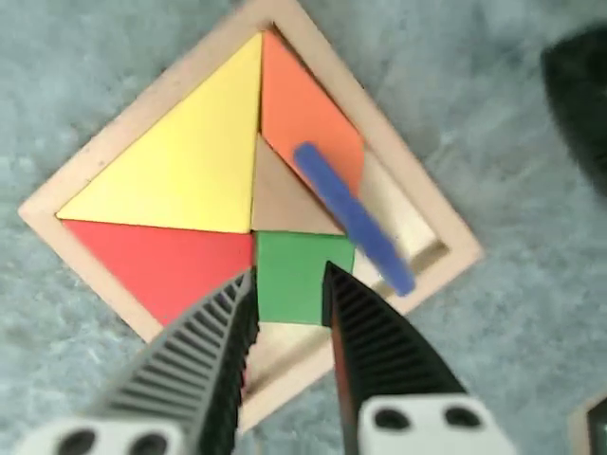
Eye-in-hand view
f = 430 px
Input: Quick check: how far is the wooden tray at <422, 199> from the tan triangle at <280, 199>? Tell me briefly.
Output: Straight line: 52 millimetres.
Input: Quick check: how far is the red triangle at <162, 261> from the green square at <302, 270>? Tell me briefly.
Output: Straight line: 52 millimetres.
Input: Quick check: how far is the yellow triangle at <191, 161> from the spot at <597, 365>? Tell me briefly.
Output: Straight line: 181 millimetres.
Input: Quick check: how far is the spot at <417, 322> from the spot at <195, 92>? Tell me briefly.
Output: Straight line: 121 millimetres.
Input: Quick check: how far is the spot at <95, 165> from the spot at <459, 314>? Tell me briefly.
Output: Straight line: 148 millimetres.
